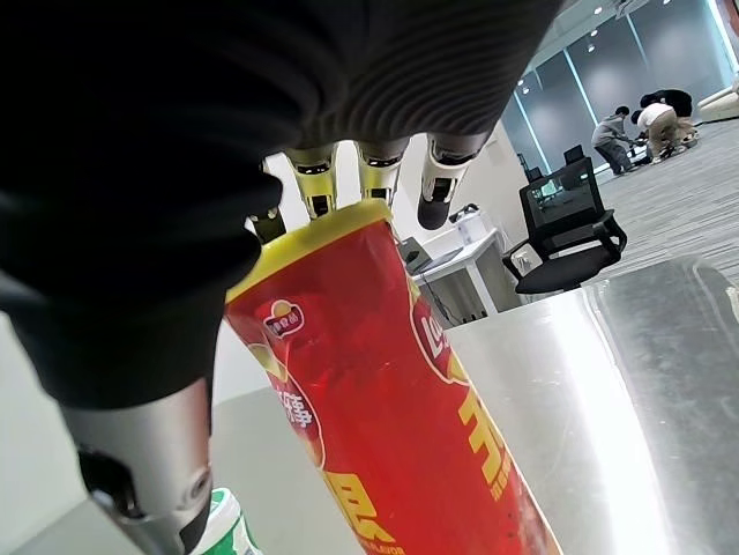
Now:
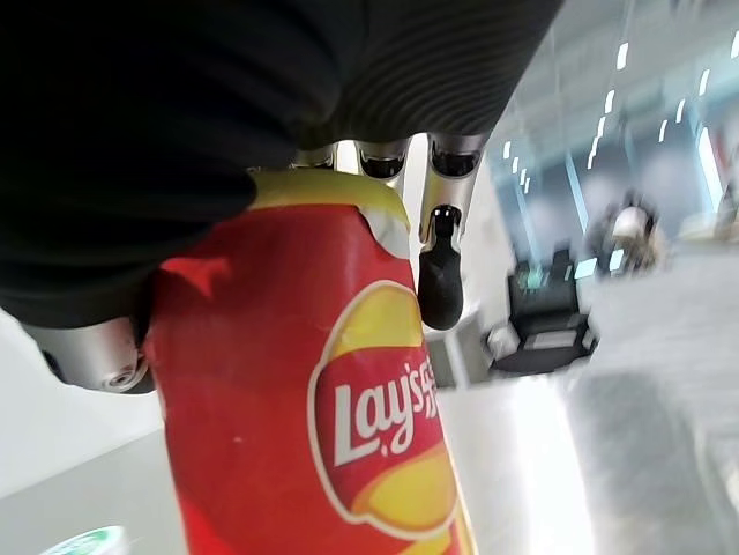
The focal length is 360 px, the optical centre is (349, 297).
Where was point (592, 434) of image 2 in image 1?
[644, 336]
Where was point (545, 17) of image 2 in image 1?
on the gripper
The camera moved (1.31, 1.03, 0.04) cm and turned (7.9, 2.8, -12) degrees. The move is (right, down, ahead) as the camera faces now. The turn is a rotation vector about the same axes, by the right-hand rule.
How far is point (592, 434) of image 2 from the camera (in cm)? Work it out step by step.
Same point in image 1: (644, 336)
Lens distortion: small
Without the rotation = (644, 336) rotated by (-7.9, -2.8, 12) degrees = (606, 444)
Disparity in x = 606 − 592 = 14 px
Pixels from centre = 606 − 349 = 257 px
Depth = (focal length × move right − pixels from centre × move ahead) ÷ disparity = (360 × 1.31 − 257 × 0.04) ÷ 14 = (471.6 − 10.28) ÷ 14 = 461.32 ÷ 14 = 33.0 cm
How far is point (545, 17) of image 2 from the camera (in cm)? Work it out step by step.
Same point in image 1: it moves with the camera, so can't triangulate
Depth by eye ≈ 6.2 cm
